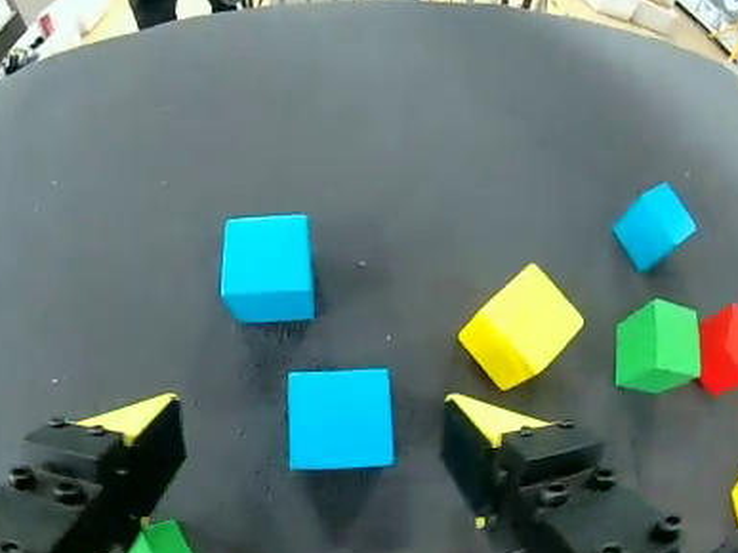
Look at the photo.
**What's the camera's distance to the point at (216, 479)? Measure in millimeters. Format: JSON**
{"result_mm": 126}

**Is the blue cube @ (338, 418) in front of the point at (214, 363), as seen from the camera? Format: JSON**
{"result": true}

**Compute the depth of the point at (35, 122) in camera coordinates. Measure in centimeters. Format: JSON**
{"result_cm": 20.0}

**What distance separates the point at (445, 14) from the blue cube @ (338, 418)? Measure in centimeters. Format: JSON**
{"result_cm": 30.6}

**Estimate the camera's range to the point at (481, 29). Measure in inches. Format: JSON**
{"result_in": 10.4}

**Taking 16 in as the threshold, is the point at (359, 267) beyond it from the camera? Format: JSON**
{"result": false}

